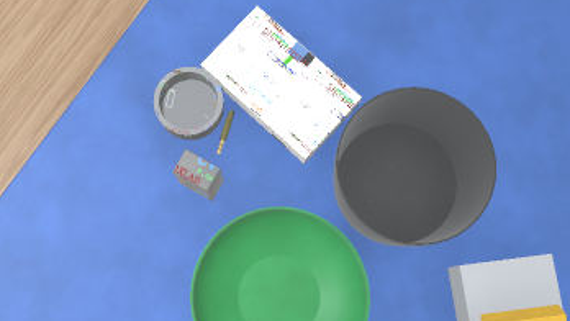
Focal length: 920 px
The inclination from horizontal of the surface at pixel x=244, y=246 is 26 deg.
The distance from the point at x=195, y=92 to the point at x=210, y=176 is 12.1 cm.
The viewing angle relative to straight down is 9 deg.
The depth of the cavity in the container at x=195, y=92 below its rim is 2.7 cm.
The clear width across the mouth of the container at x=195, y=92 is 5.4 cm.
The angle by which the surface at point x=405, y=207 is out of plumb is 90 deg.
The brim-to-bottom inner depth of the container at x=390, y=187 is 11.4 cm.
